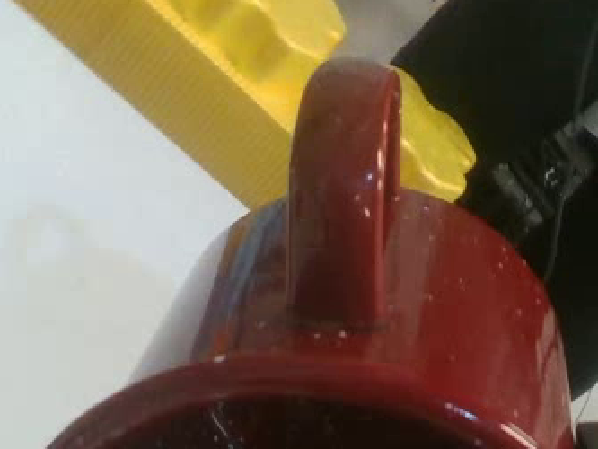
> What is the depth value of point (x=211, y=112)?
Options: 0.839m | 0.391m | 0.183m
0.839m
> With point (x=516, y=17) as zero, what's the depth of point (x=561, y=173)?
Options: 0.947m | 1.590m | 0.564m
0.947m
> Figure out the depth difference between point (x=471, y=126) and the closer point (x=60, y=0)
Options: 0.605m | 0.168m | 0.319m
0.168m
